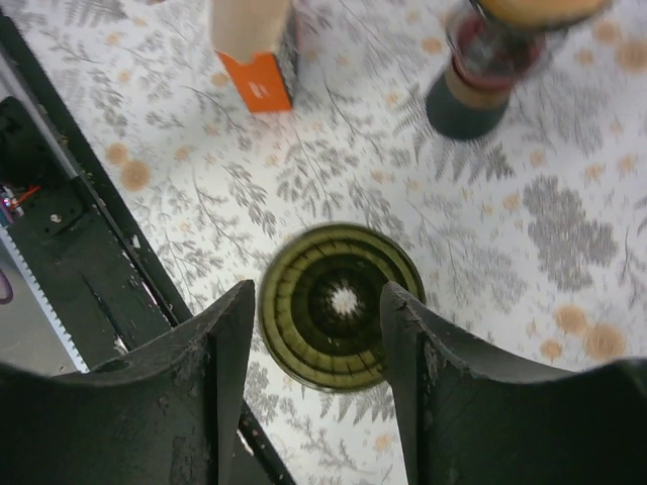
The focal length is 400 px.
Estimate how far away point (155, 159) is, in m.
0.499
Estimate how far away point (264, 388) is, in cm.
45.4
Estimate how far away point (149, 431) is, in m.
0.060
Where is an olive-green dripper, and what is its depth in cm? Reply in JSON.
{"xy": [339, 302], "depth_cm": 32.5}
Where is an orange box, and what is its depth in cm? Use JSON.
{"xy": [260, 79], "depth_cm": 39.9}
